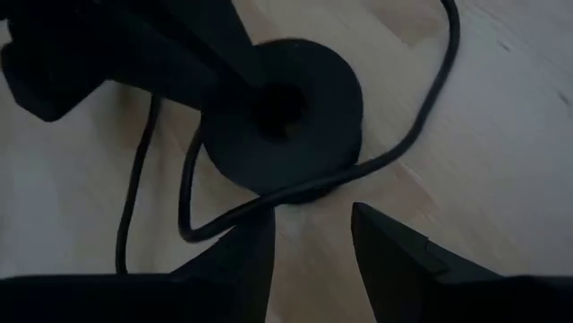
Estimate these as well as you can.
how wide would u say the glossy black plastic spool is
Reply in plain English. The glossy black plastic spool measures 7.0 centimeters across.
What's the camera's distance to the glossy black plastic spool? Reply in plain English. Seen from the camera, the glossy black plastic spool lies at a depth of 11.9 centimeters.
